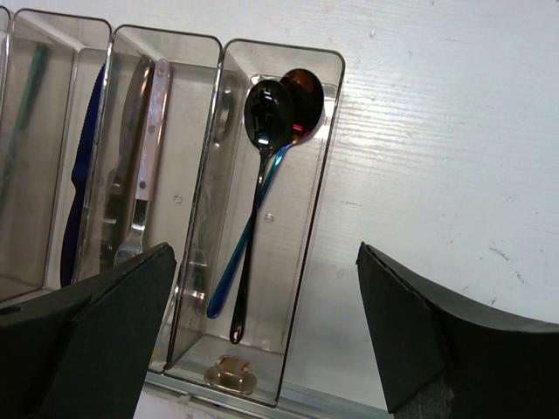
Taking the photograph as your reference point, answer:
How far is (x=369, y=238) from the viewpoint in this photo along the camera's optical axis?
0.870 feet

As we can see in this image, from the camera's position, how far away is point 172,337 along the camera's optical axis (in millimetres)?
234

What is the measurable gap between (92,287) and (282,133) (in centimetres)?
18.5

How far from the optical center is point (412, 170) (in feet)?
0.844

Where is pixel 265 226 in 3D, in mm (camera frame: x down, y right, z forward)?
(9, -11, 278)

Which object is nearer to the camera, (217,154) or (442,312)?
(442,312)

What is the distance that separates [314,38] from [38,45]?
8.58 inches

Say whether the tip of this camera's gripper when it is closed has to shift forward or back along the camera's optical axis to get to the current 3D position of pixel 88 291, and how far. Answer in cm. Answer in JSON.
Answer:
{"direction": "back", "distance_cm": 6.0}

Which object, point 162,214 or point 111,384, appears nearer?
point 111,384

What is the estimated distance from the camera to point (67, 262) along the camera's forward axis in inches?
11.87

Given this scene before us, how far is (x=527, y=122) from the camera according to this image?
242 mm

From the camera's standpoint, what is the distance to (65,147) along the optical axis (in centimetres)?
30.5

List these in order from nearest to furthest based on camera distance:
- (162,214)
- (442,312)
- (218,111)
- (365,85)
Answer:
1. (442,312)
2. (218,111)
3. (365,85)
4. (162,214)

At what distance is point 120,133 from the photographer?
0.929 ft

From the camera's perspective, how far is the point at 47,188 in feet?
1.014

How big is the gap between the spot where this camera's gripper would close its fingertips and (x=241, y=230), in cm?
13.4

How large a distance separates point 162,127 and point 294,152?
0.366ft

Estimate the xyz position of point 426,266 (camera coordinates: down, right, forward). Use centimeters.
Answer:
(3.9, 11.2, 25.9)

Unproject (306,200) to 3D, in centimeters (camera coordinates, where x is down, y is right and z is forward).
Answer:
(-1.1, 2.1, 27.2)

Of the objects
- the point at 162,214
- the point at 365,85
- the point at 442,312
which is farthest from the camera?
the point at 162,214

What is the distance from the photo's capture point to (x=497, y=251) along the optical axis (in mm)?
250

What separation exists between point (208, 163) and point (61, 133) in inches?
6.72

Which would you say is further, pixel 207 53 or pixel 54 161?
pixel 54 161

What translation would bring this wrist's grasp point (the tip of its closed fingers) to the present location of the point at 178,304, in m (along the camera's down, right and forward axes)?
(0.044, -0.063, 0.083)

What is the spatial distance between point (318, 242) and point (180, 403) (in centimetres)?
18.7

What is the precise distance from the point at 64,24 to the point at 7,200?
174mm

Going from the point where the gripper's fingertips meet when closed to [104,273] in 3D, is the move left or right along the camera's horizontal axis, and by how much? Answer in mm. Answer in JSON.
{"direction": "left", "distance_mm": 48}
